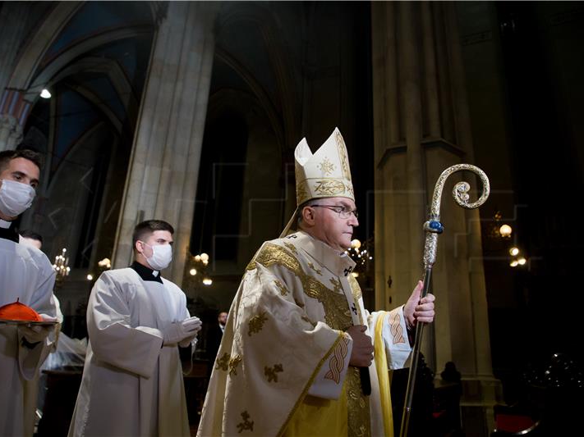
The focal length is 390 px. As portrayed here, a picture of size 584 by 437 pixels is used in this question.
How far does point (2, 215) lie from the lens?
6.84ft

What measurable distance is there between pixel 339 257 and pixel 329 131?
10.3 m

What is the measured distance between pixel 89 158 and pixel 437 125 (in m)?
17.0

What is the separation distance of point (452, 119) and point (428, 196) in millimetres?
1335

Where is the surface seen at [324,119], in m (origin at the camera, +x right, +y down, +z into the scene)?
(0.99, -3.09, 12.19)

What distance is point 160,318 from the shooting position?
2691mm

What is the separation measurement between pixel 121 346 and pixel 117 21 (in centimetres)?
1389

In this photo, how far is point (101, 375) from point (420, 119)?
15.4ft

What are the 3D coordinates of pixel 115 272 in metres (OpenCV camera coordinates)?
(-1.22, 0.37, 2.65)

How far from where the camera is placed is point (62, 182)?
17.0 meters

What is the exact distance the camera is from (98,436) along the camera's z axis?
7.15 ft

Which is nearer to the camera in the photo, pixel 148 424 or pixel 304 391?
pixel 304 391

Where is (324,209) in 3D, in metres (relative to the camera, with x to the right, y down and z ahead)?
(0.15, -0.04, 1.90)

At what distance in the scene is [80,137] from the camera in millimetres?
17470

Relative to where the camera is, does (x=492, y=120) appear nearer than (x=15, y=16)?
Yes

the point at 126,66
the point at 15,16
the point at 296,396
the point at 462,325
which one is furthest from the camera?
the point at 126,66

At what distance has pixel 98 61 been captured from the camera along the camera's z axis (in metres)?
14.5

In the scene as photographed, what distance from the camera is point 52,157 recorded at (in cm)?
1665

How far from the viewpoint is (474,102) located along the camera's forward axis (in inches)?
367

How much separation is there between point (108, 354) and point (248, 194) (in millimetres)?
13561

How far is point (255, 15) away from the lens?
12.8 m

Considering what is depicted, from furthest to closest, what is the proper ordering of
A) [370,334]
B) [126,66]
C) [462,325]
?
[126,66] > [462,325] > [370,334]

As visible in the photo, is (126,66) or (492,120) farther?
(126,66)
